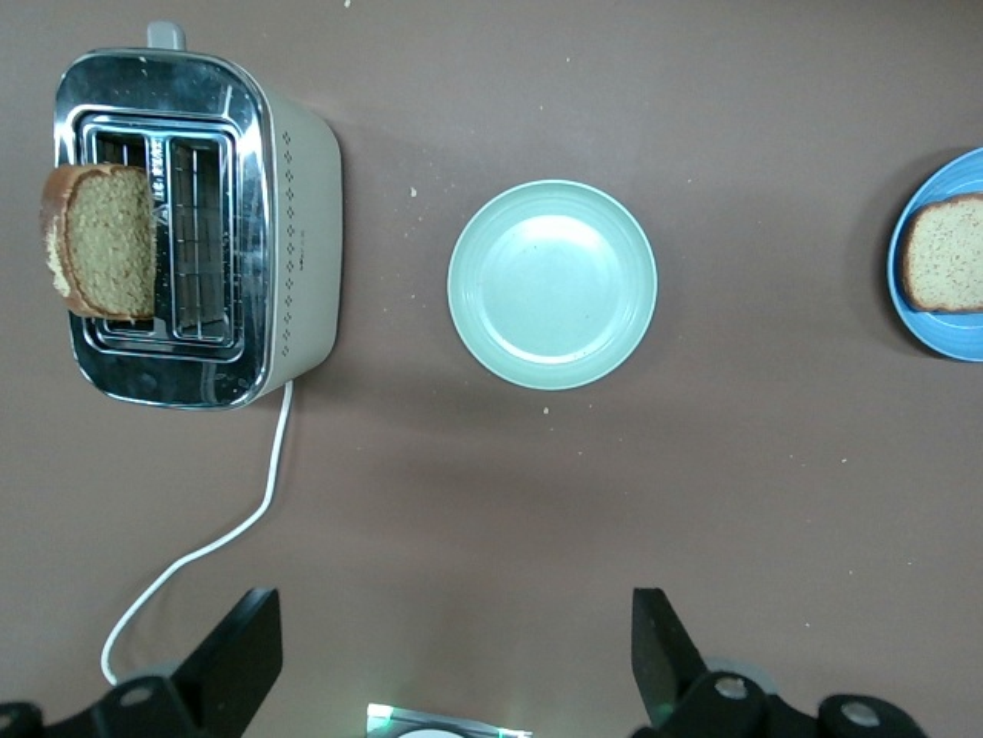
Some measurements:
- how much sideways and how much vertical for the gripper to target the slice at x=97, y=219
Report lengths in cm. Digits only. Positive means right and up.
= -25.6, +14.6
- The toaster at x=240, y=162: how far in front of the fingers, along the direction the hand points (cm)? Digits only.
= 25.6
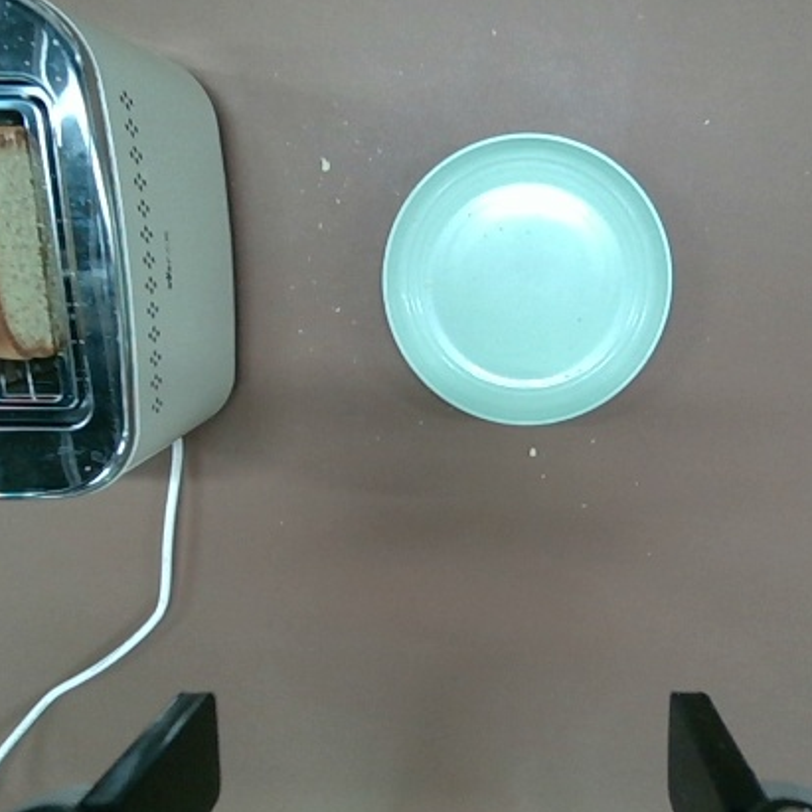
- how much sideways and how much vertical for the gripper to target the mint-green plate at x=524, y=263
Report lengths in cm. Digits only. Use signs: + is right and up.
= +3.1, +13.9
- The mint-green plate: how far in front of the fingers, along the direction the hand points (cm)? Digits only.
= 39.2
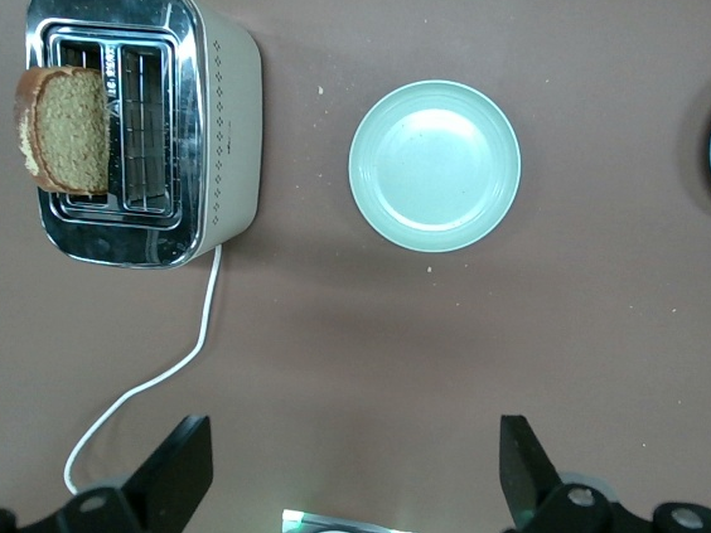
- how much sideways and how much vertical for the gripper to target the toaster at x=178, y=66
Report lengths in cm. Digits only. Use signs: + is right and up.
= -16.5, +18.6
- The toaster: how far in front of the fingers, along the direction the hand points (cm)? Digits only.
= 25.6
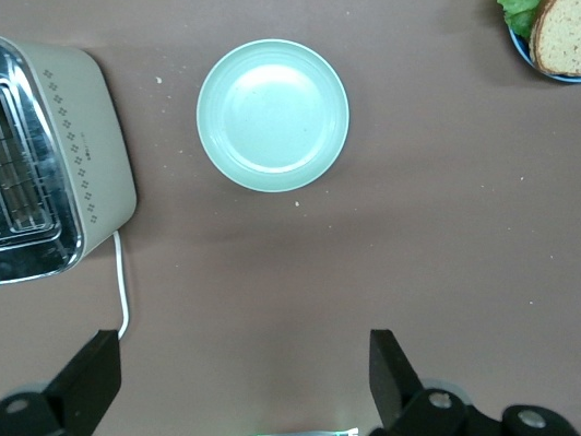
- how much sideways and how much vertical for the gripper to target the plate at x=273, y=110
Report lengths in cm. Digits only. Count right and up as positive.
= +1.0, +11.7
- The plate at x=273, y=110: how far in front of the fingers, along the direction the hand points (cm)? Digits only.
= 41.8
